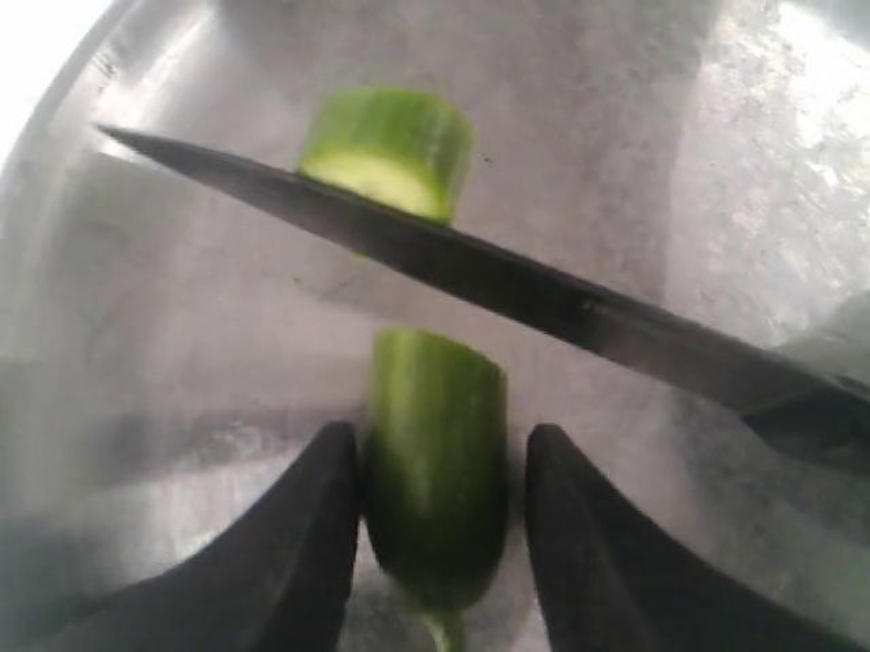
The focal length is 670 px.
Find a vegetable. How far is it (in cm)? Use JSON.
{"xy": [437, 442], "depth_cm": 10.4}
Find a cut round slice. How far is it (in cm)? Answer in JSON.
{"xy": [394, 146], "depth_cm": 11.6}
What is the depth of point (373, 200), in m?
0.118
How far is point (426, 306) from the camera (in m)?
0.134
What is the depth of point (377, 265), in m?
0.134
